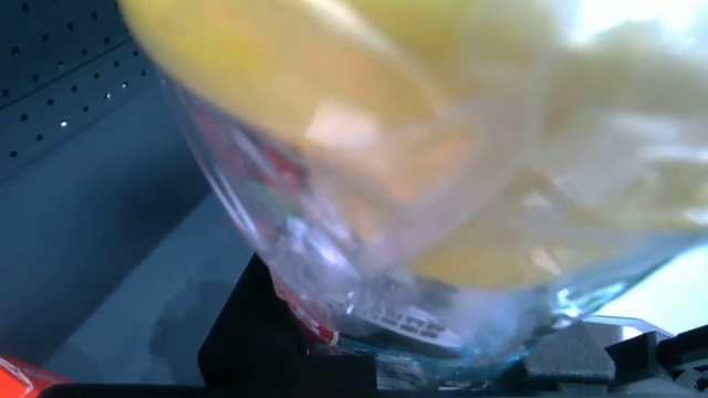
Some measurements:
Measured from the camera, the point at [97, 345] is 0.246 m away.
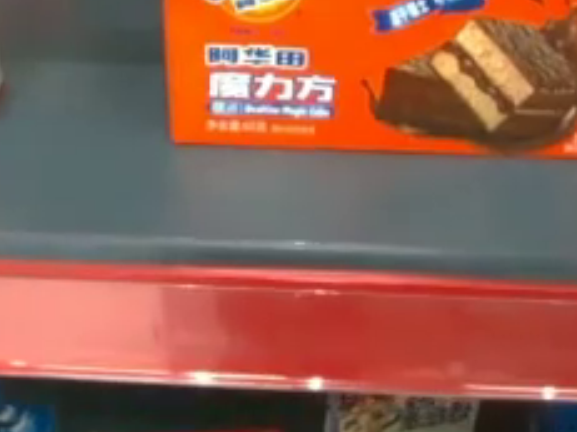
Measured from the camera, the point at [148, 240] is 0.273 m away.
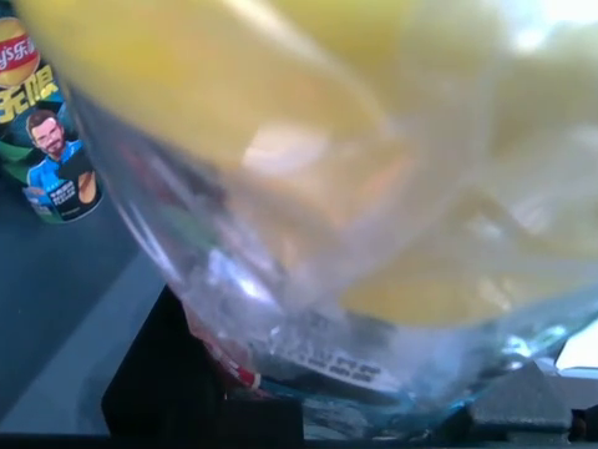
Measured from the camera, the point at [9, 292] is 0.304 m away.
